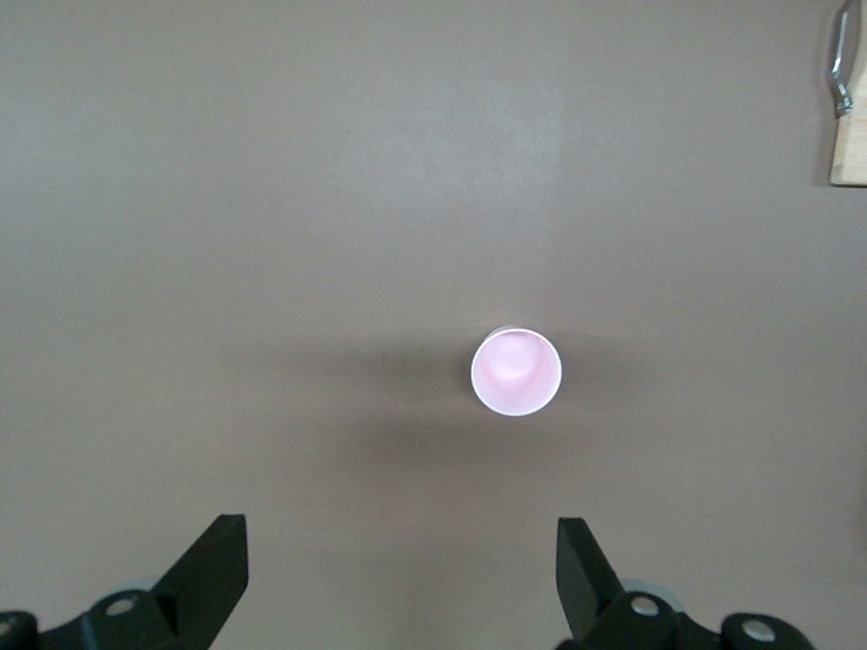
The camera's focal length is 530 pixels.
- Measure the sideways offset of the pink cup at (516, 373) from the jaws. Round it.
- Just about 9 cm right.
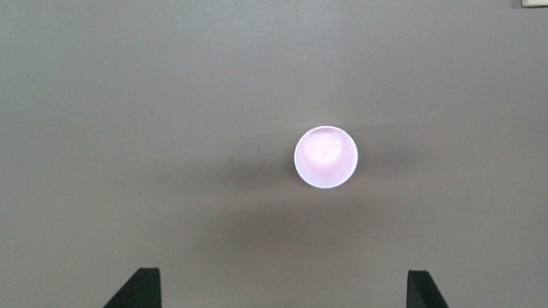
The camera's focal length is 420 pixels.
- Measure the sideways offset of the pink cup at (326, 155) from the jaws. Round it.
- Just about 3 cm right.
